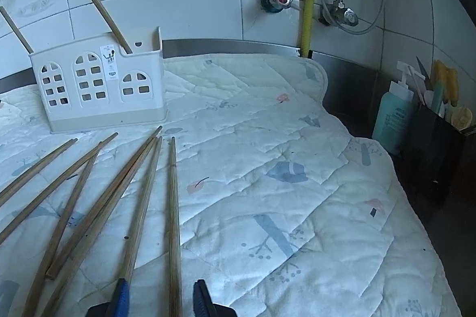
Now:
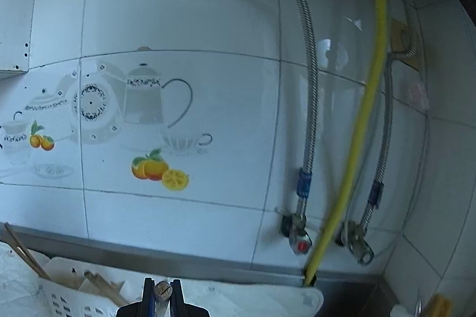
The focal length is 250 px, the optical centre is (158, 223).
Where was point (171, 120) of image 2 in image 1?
out of view
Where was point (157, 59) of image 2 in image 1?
out of view
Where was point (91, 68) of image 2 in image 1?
out of view
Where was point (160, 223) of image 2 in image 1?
[146, 15]
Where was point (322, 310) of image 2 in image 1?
[329, 92]
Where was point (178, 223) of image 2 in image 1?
[163, 11]
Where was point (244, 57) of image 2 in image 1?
out of view
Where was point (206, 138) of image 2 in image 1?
out of view
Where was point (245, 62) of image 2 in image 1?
out of view
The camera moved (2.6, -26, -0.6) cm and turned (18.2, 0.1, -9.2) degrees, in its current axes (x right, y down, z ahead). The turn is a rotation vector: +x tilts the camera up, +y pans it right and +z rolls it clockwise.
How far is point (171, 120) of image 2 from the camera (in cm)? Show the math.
Same point in image 1: out of view, so can't triangulate
Estimated depth ≈ 37.0 cm
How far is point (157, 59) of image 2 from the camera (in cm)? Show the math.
Same point in image 1: out of view, so can't triangulate
Estimated depth ≈ 33.0 cm
